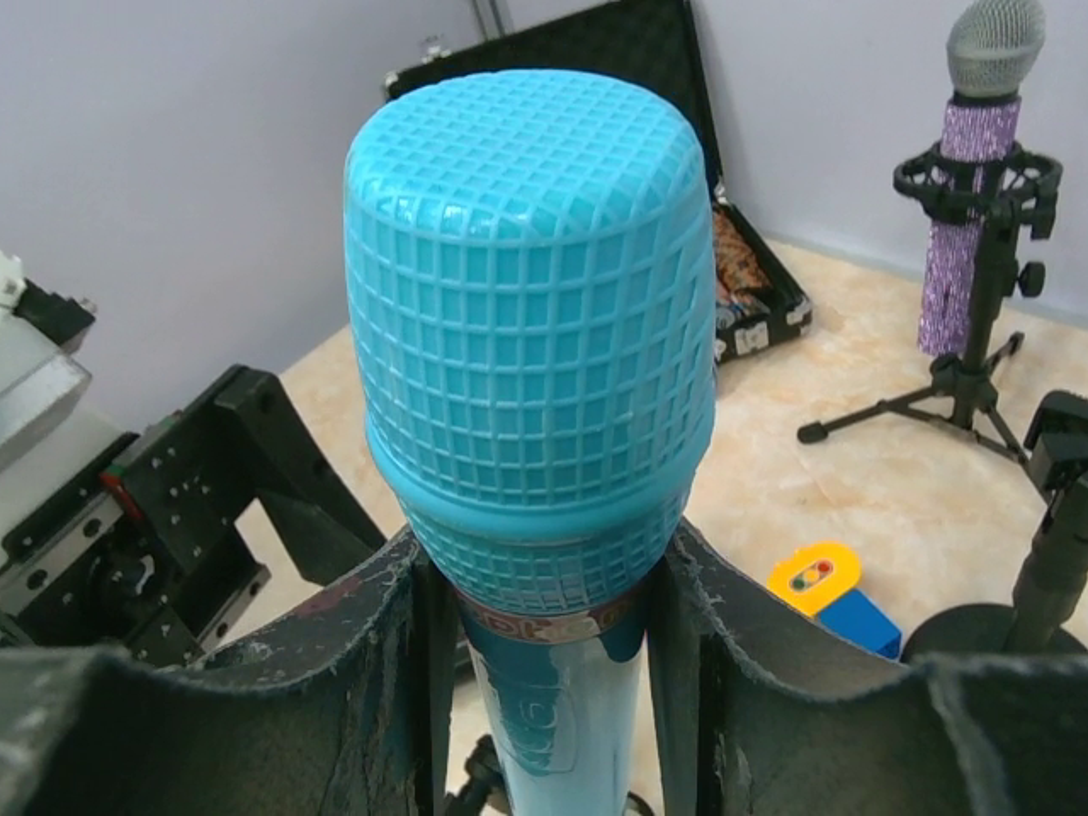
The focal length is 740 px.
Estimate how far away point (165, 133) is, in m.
0.688
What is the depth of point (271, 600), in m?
0.593
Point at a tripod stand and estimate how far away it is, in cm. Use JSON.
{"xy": [964, 369], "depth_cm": 49.2}
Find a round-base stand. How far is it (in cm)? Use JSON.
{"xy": [964, 629], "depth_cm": 43.2}
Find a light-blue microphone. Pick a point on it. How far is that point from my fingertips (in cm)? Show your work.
Where the fingertips would meet: pixel (557, 515), depth ≈ 14.9 cm
Light-blue microphone: pixel (532, 264), depth ≈ 6.5 cm
Forward = object depth - fingertip depth = 6.5 - 14.9 = -8.4 cm
Right of the fingertips ≈ 0.0 cm
Down from the fingertips ≈ -3.4 cm
Total distance = √(forward² + right² + down²) = √((-8.4)² + 0.0² + (-3.4)²) = 9.1 cm
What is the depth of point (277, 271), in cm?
81.6
